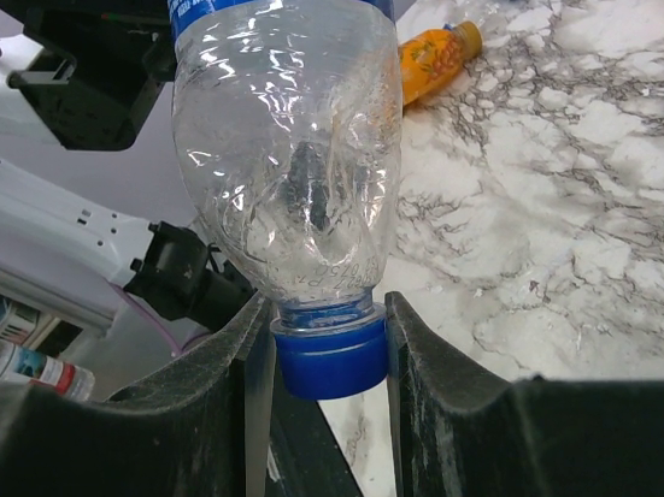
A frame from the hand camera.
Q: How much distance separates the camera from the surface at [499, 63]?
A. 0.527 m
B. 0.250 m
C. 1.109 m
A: A
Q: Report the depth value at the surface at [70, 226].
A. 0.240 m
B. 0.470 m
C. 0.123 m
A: B
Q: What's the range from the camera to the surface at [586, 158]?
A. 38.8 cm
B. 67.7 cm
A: A
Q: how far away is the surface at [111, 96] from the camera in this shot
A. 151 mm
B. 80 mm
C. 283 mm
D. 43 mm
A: C
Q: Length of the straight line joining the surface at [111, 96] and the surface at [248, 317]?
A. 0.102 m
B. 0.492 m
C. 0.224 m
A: C
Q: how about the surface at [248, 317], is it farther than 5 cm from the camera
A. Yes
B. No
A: A
